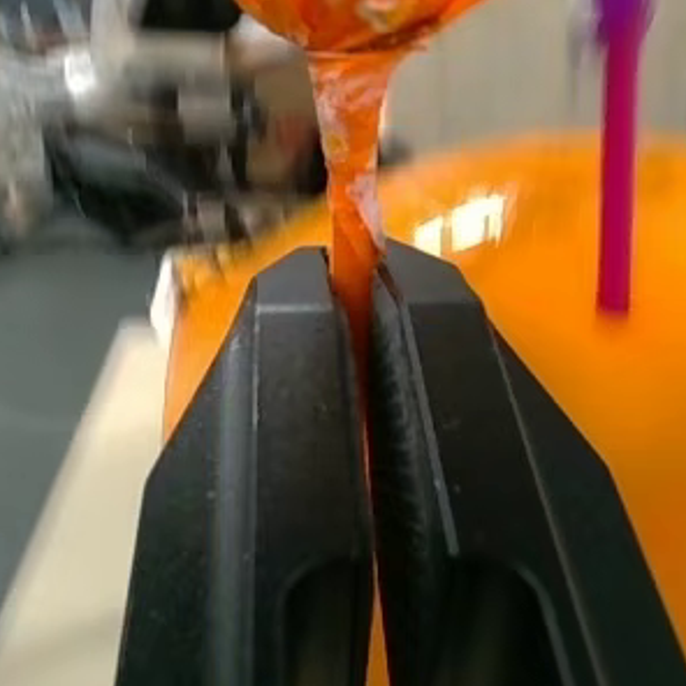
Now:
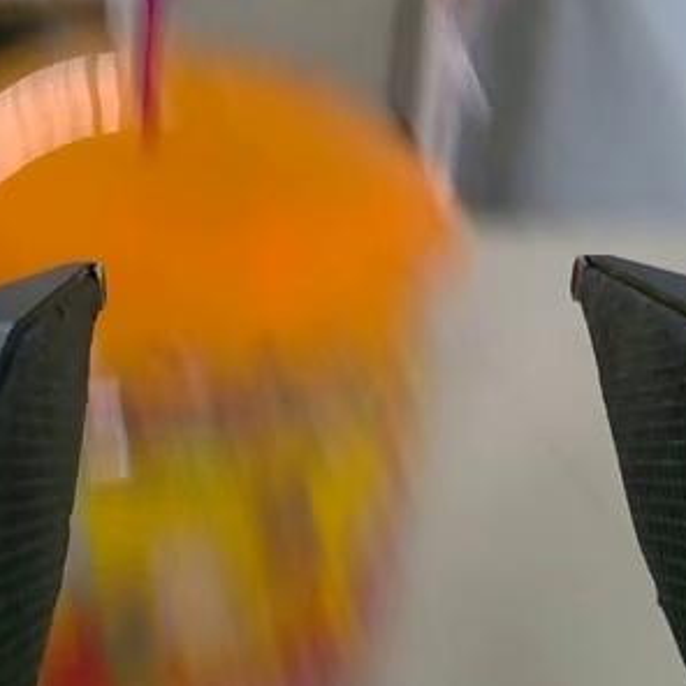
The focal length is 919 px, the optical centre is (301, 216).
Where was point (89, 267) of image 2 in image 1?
on the gripper
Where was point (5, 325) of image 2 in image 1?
on the gripper
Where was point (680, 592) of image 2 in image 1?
on the gripper
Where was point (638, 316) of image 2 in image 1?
on the gripper
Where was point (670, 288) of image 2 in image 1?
on the gripper
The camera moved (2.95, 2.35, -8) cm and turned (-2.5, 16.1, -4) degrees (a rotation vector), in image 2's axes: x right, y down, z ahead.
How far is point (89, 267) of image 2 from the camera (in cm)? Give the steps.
Match in image 1: it moves with the camera, so can't triangulate
Depth ~ 10.4 cm
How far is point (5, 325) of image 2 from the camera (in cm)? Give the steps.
Match in image 1: it moves with the camera, so can't triangulate
Depth ~ 7.9 cm
